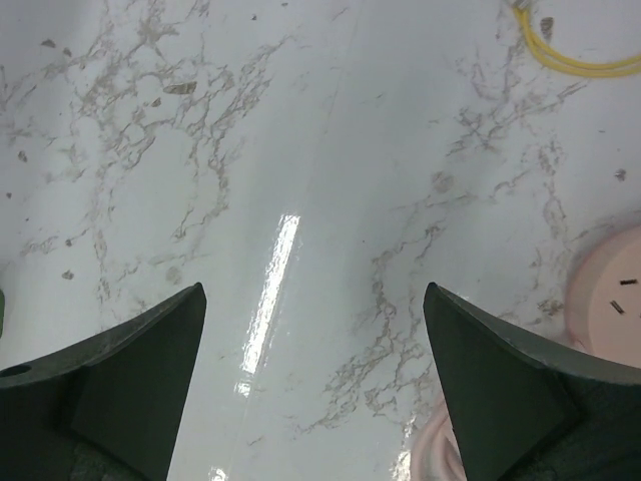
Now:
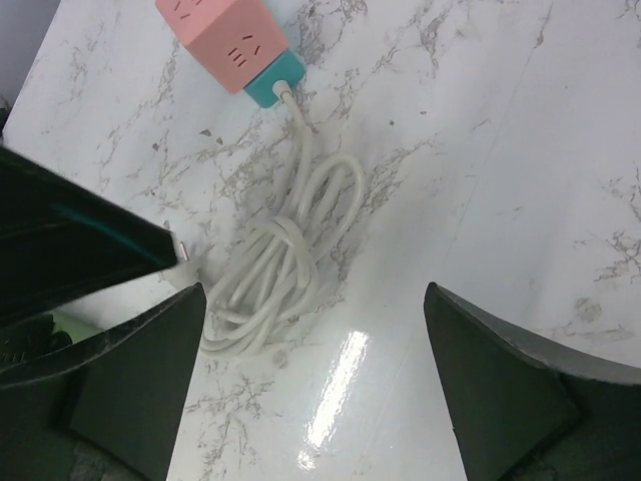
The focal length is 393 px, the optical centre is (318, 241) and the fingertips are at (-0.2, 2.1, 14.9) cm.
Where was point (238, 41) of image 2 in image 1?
out of view
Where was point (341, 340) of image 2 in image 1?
[231, 246]
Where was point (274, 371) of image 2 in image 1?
[169, 288]
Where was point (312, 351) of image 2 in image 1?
[204, 261]
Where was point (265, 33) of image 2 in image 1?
out of view
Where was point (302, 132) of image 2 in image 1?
[161, 35]
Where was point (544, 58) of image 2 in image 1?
out of view
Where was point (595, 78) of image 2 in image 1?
out of view
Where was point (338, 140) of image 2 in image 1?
[201, 41]
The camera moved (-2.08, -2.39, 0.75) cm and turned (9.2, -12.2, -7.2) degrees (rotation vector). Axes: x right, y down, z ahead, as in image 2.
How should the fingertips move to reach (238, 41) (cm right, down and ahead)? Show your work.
Match in image 1: out of view, so can't triangulate
Depth by eye ≈ 27.0 cm
Right of the camera ≈ -5.5 cm
Down from the camera ≈ -13.9 cm
Offset = (right, down, depth) - fingertips = (-5.5, -13.9, 27.0) - (-0.2, 2.1, 14.9) = (-5.3, -16.0, 12.1) cm
If I closed now, would that point be between the fingertips? no
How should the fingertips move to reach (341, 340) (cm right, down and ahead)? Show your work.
Match in image 1: (231, 246)
Lens distortion: small
Corrected for the turn = (231, 246) rotated by (-9.2, 12.2, 7.2) degrees = (312, 303)
Parallax in y = 303 - 340 = -37 px
Pixels from centre = 303 - 241 = 62 px
Depth = (focal length × move down - pixels from centre × move ahead) / parallax = (393 × (-2.39) - 62 × 0.75) / (-37) = (-939.27 - 46.5) / (-37) = -985.77 / (-37) = 26.6 cm
Right of the camera = (x - centre x) × depth / focal length = (341 - 318) × 26.6 / 393 = 1.6 cm
Down from the camera = (y - centre y) × depth / focal length = (340 - 241) × 26.6 / 393 = 6.7 cm
Offset = (right, down, depth) - fingertips = (1.6, 6.7, 26.6) - (-0.2, 2.1, 14.9) = (1.8, 4.6, 11.7) cm
If I closed now, would that point be between the fingertips? no
